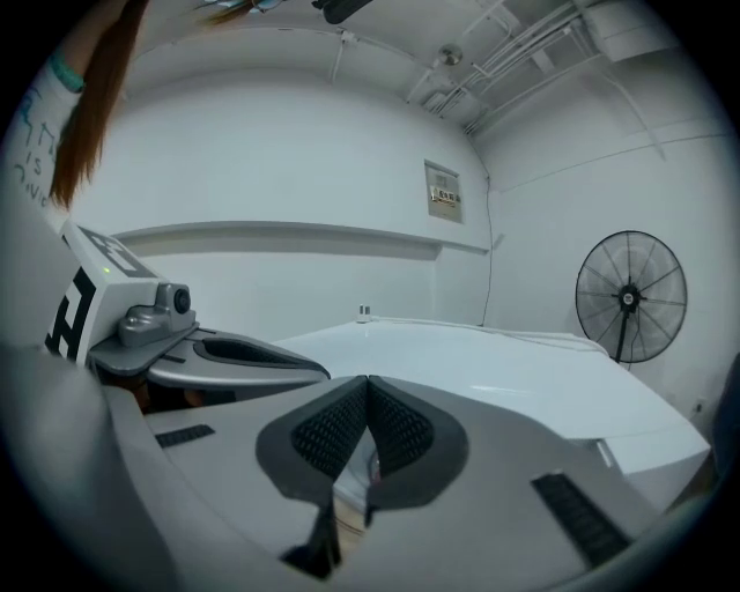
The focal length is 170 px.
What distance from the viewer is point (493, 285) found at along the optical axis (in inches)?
63.89

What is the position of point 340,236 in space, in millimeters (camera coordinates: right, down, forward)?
(-222, -393, 1208)

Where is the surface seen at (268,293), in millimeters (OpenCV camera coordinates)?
(-666, 12, 1039)

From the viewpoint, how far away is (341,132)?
1.03 metres

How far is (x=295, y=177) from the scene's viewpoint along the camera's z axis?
938 mm

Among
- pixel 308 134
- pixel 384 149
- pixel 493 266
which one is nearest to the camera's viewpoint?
pixel 308 134

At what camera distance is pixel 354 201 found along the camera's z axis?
109.3cm

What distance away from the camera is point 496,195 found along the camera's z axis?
152.0cm

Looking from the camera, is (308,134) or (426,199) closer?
(308,134)

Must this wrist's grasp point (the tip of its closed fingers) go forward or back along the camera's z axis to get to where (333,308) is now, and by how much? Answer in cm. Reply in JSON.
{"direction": "forward", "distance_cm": 110.0}

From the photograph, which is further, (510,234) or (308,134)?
(510,234)

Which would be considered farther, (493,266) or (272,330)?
(493,266)

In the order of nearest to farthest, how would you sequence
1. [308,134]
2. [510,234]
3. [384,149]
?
[308,134] < [384,149] < [510,234]

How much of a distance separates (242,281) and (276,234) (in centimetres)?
38.2

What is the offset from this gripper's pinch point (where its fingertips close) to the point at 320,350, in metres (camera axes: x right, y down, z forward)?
(-0.057, 0.022, 0.103)

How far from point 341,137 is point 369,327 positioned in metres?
1.41

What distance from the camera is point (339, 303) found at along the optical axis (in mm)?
1221

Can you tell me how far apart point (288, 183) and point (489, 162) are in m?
2.14

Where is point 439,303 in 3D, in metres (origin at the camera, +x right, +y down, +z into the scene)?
(0.615, 0.110, 1.507)

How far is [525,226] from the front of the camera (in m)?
1.28

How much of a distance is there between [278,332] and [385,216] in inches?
42.69

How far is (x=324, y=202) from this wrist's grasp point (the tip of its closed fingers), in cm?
113.8

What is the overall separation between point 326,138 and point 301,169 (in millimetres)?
339

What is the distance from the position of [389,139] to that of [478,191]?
1095 millimetres

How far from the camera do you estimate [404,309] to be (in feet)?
4.67

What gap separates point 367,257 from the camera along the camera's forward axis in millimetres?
1289

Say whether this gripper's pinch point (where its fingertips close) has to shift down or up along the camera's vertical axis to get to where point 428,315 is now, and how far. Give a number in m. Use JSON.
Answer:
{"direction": "down", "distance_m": 0.162}
